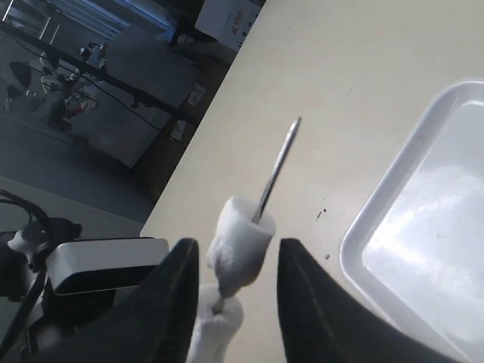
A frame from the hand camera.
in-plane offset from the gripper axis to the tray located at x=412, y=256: 13.0 centimeters right, 9.0 centimeters down
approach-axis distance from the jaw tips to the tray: 13.6 centimeters
